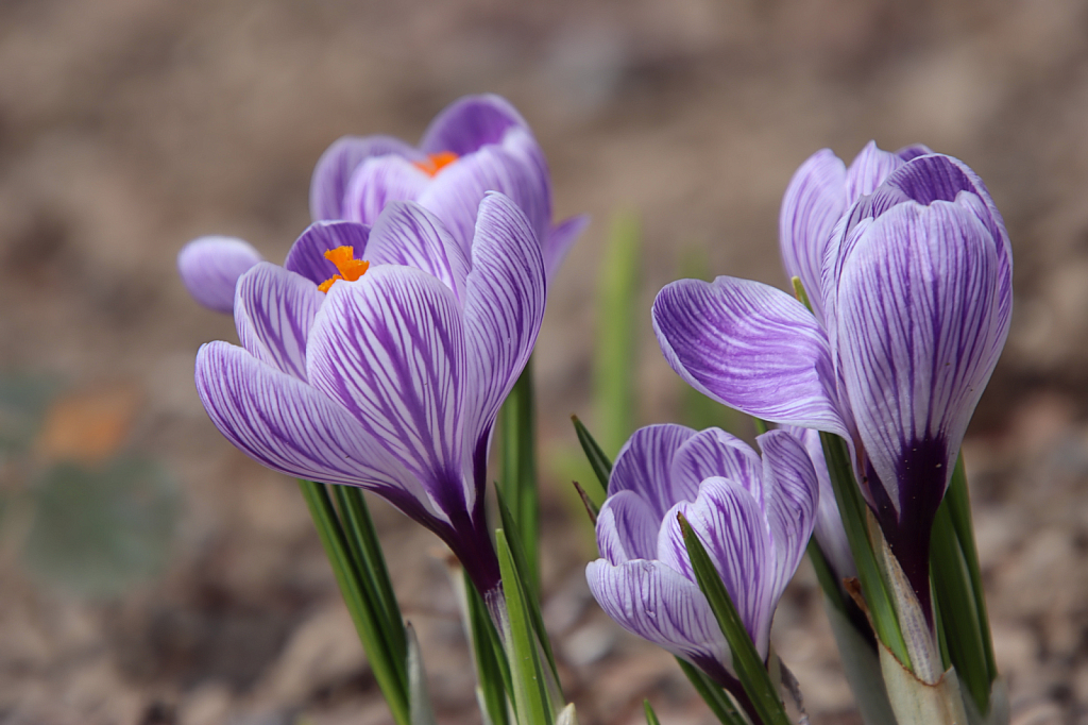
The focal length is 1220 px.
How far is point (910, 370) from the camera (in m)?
0.14
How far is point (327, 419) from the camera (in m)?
0.15
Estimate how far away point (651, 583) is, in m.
0.15
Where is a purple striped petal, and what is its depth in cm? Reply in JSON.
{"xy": [919, 340], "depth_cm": 14.3}
